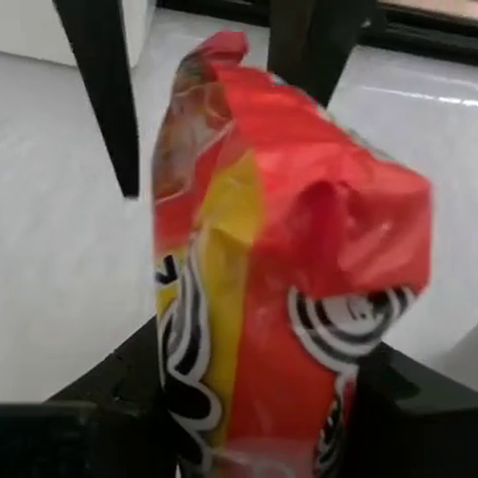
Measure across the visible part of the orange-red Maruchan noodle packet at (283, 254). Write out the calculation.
True size ≈ 4.4 cm
Edge pixels: (156, 254), (428, 254)
Size in pixels = 428 - 156 = 272 px
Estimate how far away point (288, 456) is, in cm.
6.6
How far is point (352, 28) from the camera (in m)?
0.09
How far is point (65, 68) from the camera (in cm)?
32.5
